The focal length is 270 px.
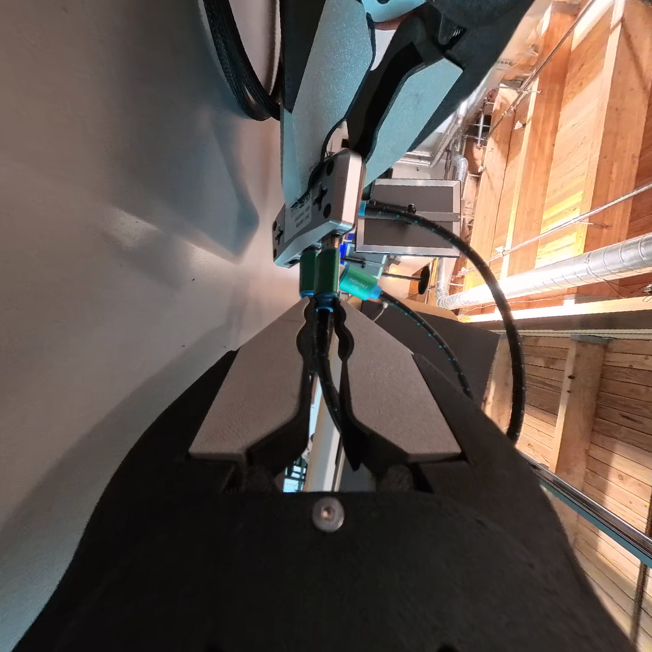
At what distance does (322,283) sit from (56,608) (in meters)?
0.13

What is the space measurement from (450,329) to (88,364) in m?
0.44

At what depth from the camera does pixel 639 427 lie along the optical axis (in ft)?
7.51

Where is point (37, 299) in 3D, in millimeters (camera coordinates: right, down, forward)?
(-69, -6, 66)

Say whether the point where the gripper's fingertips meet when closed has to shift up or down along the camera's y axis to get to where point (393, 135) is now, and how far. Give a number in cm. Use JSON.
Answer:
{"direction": "up", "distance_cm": 8.4}

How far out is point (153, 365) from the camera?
11.2 cm

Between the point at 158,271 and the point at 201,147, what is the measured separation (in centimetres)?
5.9

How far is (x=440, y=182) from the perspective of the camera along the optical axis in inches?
32.68

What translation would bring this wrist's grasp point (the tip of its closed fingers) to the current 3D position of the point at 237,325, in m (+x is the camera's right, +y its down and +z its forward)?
(-0.064, 0.014, 0.046)

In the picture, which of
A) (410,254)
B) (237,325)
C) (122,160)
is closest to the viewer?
(122,160)

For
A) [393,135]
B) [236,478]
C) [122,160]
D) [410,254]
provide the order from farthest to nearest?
[410,254] → [393,135] → [122,160] → [236,478]

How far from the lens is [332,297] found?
0.14 meters

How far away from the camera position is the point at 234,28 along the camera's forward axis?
0.374 feet

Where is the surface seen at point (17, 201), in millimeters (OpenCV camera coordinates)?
(-66, -27, 59)

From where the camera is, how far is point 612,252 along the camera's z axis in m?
1.95

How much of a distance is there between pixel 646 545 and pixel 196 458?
3.06 m

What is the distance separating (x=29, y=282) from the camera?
63mm

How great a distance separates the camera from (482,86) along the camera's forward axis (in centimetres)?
487.2

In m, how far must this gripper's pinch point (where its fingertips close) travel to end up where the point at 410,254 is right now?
0.73

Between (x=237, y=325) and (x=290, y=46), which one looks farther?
(x=237, y=325)

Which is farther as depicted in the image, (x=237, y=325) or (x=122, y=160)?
(x=237, y=325)

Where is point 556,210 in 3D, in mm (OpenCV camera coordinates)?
(3113, -1565, 3701)

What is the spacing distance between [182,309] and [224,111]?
0.324 ft

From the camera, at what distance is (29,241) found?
6.2 centimetres

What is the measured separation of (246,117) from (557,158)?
17.849ft

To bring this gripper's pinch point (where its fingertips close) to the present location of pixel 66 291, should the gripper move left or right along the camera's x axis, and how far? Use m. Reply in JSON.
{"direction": "left", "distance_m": 0.068}
